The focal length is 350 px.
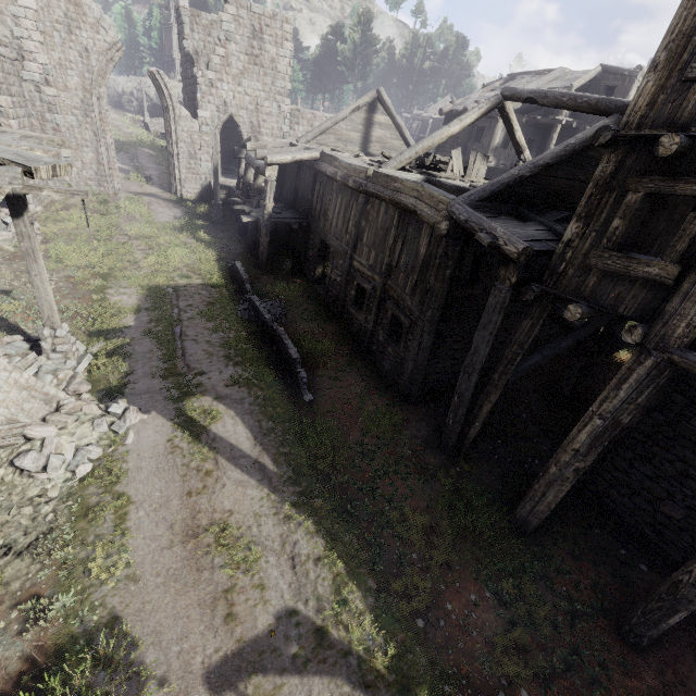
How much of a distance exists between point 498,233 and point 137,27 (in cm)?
8771

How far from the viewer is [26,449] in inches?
288

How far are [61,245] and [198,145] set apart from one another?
12.3m

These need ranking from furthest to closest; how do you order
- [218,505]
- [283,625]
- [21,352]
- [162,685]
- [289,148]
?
[289,148], [21,352], [218,505], [283,625], [162,685]

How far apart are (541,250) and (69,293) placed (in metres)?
15.3

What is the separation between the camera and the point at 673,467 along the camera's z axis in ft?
24.2

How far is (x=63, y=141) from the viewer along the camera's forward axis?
6.08m

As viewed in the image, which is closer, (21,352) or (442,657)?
(442,657)

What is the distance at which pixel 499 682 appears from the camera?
570 centimetres

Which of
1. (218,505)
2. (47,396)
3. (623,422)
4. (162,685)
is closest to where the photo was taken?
(162,685)

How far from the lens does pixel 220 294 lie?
13.7m

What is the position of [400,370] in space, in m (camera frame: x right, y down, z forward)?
(1.70, 0.72, 11.20)

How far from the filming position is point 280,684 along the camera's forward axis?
5137 mm

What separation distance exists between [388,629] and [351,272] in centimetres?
1085

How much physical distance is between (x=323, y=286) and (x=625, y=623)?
14.8 m

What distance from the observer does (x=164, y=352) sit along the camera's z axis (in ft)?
35.2

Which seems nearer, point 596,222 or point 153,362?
point 596,222

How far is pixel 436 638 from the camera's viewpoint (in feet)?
19.9

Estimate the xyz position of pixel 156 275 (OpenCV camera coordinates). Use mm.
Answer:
(-7989, -3010, 14484)

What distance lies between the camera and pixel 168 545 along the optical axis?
641cm

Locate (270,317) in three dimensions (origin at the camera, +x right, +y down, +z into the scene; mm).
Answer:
(-2812, -1121, 12586)

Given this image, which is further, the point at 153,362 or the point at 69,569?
the point at 153,362

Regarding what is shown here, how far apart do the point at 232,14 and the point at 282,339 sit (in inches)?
860
